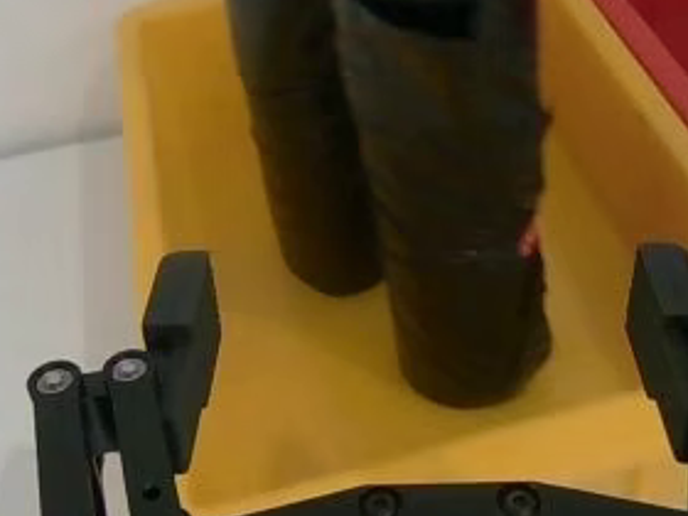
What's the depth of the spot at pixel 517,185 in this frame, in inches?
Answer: 10.0 inches
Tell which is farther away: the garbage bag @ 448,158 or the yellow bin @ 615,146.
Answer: the yellow bin
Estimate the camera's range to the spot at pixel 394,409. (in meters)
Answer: 0.330 meters
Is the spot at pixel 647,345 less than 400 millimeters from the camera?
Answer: yes
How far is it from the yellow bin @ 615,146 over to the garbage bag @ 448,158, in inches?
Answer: 5.3 inches
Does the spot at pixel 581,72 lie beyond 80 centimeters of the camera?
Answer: no
